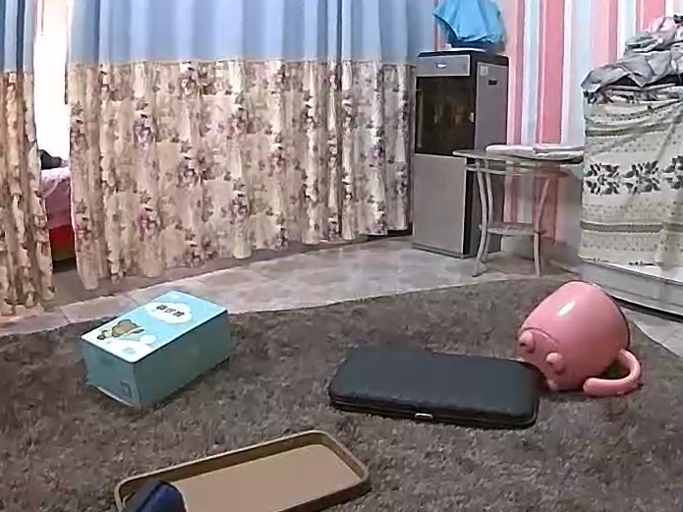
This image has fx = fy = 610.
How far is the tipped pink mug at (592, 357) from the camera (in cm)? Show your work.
Physical size ~ 10.1 cm
Opposite edges: (541, 302), (627, 395)
Size in pixels = sqrt((627 - 541)**2 + (395 - 302)**2) = 127 px
Distance from the camera = focal length * physical size / size in pixels = 610 * 10.1 / 127 = 48.5 cm
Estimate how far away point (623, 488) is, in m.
0.355
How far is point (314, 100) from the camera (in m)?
2.768
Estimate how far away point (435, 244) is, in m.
3.115
